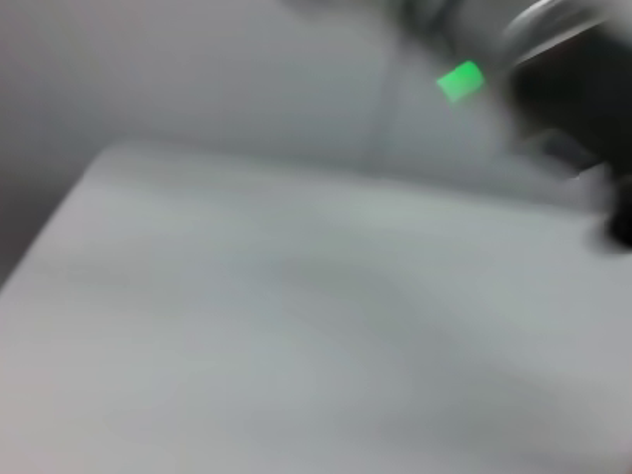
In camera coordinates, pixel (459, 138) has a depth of 85.3 centimetres.
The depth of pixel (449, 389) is 53.6 centimetres.
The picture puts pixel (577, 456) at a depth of 49.4 centimetres.
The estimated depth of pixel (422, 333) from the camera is 59.0 centimetres.
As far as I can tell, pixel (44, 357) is 48.9 centimetres from the camera.
